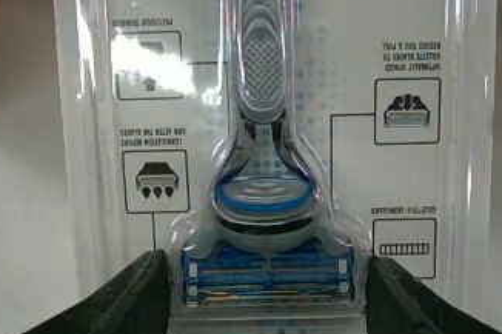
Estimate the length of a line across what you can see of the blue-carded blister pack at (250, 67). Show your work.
Physical size ≈ 10.5 cm
Opposite edges: (60, 67), (493, 67)
Size in pixels = 493 - 60 = 433 px
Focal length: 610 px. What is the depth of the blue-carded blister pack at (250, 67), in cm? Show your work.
Distance = focal length * physical size / size in pixels = 610 * 10.5 / 433 = 14.8 cm
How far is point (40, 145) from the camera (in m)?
0.396
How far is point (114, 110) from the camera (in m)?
0.147
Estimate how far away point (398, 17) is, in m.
0.143
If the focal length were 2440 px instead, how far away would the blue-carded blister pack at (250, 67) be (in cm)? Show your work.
Distance = focal length * physical size / size in pixels = 2440 * 10.5 / 433 = 59.2 cm
